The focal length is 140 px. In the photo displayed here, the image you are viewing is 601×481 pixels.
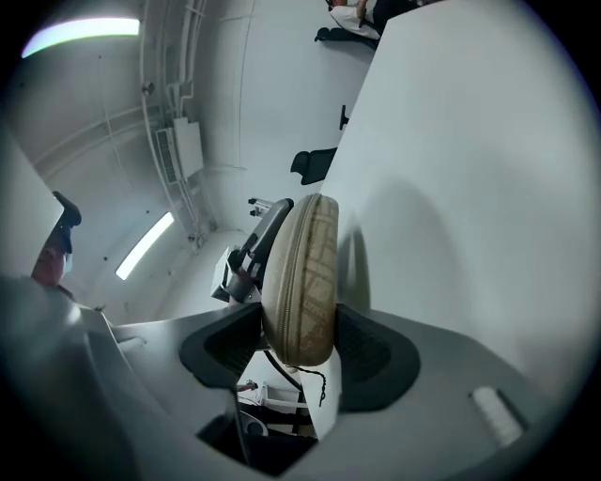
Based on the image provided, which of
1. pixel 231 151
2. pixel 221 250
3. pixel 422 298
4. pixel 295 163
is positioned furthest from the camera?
pixel 221 250

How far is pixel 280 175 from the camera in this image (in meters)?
2.336

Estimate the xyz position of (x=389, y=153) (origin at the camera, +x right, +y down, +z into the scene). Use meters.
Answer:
(0.099, -0.089, 0.125)

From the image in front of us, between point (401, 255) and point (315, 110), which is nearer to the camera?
point (401, 255)

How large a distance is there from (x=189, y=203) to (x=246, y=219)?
128.4 centimetres

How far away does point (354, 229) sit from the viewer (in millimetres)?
186

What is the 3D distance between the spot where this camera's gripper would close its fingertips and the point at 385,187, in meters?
0.143

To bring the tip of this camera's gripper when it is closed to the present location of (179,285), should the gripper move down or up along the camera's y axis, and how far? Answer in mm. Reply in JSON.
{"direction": "down", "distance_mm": 984}

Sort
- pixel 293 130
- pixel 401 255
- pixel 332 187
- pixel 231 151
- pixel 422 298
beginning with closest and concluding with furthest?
1. pixel 422 298
2. pixel 401 255
3. pixel 332 187
4. pixel 293 130
5. pixel 231 151

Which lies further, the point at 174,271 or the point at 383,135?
the point at 174,271

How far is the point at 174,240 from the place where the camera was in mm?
2328

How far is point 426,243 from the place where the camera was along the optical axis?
69 millimetres

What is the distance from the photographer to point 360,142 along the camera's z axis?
0.219 m

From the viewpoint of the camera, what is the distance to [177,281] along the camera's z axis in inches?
94.60

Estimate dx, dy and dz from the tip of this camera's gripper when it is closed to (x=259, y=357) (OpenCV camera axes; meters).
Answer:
(-0.647, 2.024, 1.824)

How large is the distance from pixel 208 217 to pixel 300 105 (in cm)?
310.3

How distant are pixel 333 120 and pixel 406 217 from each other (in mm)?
2226

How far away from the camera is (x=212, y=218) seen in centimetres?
329.2

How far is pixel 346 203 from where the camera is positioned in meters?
0.242

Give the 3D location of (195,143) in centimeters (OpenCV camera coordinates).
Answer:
(-167.1, -151.3, 176.8)

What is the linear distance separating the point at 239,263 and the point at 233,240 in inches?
137.33

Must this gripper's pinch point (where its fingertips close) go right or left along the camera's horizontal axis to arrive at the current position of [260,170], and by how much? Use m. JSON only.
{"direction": "left", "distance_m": 0.652}

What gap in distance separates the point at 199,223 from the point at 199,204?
0.425m

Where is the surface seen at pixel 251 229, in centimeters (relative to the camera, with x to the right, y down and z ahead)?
(-116.5, -15.0, 341.4)

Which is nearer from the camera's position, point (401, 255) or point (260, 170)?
point (401, 255)

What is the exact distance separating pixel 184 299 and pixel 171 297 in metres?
0.323

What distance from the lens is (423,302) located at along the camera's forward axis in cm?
6.0
